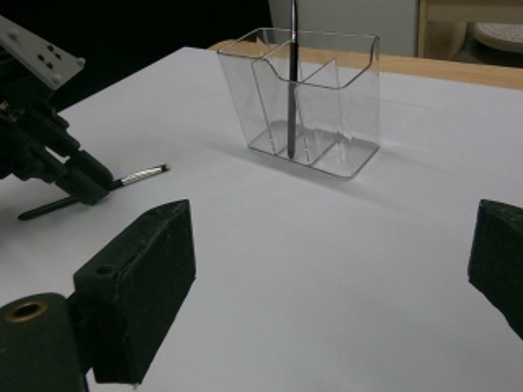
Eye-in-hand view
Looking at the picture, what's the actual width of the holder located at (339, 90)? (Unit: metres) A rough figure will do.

Something like 0.13 m.

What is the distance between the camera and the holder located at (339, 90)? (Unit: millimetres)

Maybe 250 mm.

